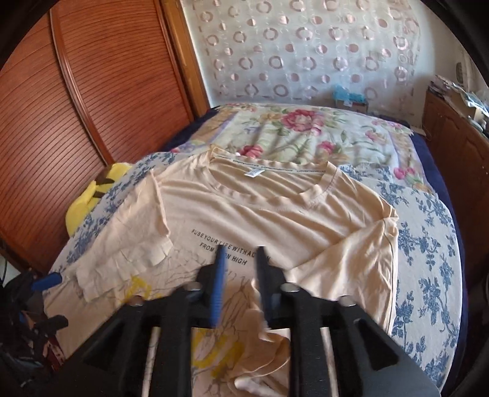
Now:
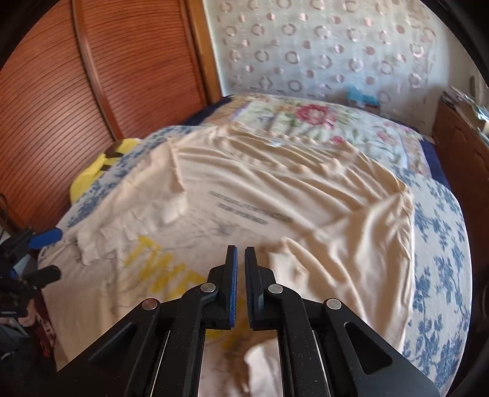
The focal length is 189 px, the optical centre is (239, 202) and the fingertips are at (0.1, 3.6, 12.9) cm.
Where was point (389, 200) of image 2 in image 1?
[370, 229]
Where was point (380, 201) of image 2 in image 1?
[362, 230]
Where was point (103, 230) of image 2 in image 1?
[99, 270]
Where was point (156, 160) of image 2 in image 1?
[141, 195]
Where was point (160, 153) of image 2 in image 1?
[145, 188]
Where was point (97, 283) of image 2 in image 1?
[100, 319]
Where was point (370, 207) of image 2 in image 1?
[350, 238]
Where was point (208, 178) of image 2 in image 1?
[190, 215]
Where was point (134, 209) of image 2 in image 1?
[124, 251]
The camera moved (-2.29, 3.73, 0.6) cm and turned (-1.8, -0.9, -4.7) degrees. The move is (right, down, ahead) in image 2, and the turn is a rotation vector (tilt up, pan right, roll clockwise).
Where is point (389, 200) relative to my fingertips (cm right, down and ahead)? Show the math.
In image 1: (370, 229)
Lens distortion: too large to triangulate
Depth ≈ 15.8 cm
Right of the camera ≈ 16.4 cm
Down from the camera ≈ -0.2 cm
From the fingertips = (right, down, depth) - fingertips = (16.4, -0.2, 15.8) - (0.1, 3.6, 12.9) = (16.3, -3.8, 2.9) cm
Between the fingers? no
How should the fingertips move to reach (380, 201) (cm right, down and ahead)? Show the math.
In image 1: (362, 230)
Lens distortion: too large to triangulate
Depth ≈ 16.7 cm
Right of the camera ≈ 15.8 cm
Down from the camera ≈ -0.1 cm
From the fingertips = (right, down, depth) - fingertips = (15.8, -0.1, 16.7) - (0.1, 3.6, 12.9) = (15.7, -3.7, 3.8) cm
Between the fingers? no
